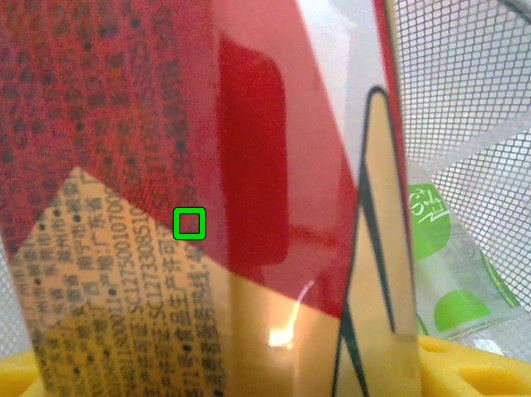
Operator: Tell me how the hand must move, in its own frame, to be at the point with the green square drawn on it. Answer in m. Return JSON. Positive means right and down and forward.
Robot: {"right_m": -0.009, "down_m": -0.049, "forward_m": -0.023}
